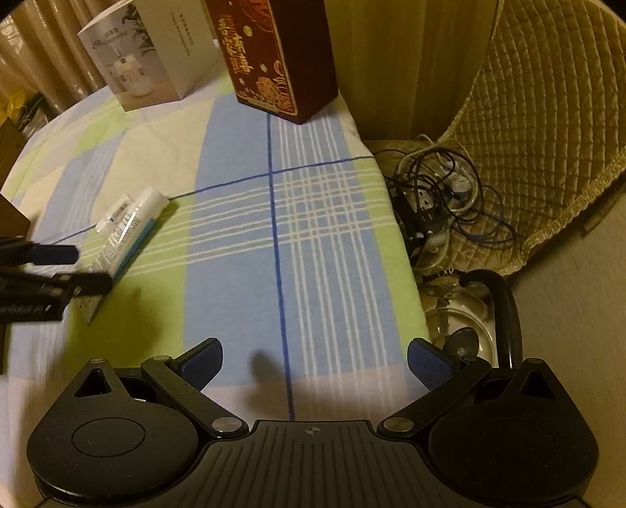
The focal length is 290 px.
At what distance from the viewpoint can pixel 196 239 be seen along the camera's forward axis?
0.230 m

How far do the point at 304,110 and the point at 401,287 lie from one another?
19.2 centimetres

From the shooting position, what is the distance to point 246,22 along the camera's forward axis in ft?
0.588

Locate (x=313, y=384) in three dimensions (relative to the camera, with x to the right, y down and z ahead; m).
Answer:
(0.003, 0.070, 0.171)

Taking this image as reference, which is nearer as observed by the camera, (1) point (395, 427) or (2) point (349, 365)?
(1) point (395, 427)

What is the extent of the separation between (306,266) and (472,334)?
21.8 centimetres

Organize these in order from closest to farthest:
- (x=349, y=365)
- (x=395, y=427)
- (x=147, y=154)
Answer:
(x=395, y=427), (x=349, y=365), (x=147, y=154)

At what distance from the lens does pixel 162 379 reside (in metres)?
0.075

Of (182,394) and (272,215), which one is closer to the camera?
(182,394)

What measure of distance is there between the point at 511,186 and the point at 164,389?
66.5 centimetres

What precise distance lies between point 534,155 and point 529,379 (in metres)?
0.541

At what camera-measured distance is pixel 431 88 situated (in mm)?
617

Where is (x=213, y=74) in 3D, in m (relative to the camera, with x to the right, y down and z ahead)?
(-0.144, -0.296, 0.359)

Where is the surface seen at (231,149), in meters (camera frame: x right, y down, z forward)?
(-0.078, -0.121, 0.271)

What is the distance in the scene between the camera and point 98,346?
20.0cm

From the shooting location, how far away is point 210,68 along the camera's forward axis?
37.3 cm

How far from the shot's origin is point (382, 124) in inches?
29.63

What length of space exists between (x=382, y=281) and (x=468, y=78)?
2.405ft

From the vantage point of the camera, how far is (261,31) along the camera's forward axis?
0.181 metres

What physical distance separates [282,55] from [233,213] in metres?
0.143

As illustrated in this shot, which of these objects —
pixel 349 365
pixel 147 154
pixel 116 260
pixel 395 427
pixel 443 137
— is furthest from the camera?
pixel 443 137

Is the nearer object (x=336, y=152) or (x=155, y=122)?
(x=336, y=152)

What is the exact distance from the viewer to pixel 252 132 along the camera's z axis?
277 millimetres
